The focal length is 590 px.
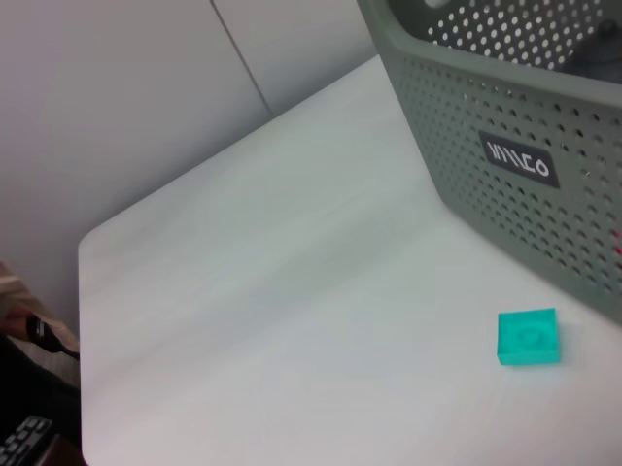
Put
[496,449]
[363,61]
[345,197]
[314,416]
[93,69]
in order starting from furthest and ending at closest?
1. [363,61]
2. [93,69]
3. [345,197]
4. [314,416]
5. [496,449]

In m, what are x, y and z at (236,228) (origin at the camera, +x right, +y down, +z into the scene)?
(-0.080, -0.008, 0.584)

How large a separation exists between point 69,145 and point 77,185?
53mm

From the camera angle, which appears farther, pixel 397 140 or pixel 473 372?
pixel 397 140

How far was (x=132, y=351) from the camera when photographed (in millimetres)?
503

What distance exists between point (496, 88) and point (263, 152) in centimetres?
44.1

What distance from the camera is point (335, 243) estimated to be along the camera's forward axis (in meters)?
0.491

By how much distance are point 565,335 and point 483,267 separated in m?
0.079

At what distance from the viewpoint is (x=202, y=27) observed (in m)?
0.724

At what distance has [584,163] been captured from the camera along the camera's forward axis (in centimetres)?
25.4

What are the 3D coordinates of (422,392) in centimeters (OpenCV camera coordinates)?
(6.1, 9.0, 34.1)

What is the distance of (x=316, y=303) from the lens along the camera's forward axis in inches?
17.44

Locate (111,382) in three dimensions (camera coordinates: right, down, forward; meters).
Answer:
(-0.167, 0.119, 0.483)

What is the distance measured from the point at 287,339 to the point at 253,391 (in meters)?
0.045

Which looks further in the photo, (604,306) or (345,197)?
(345,197)

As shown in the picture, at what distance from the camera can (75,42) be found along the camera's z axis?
26.64 inches

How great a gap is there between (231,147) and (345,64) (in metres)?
0.200

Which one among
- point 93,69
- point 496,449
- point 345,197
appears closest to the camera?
point 496,449

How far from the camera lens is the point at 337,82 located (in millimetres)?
759

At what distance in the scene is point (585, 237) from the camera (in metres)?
0.289

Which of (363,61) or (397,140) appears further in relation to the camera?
(363,61)

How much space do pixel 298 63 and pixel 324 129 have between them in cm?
16.4

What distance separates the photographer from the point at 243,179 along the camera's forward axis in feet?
2.181
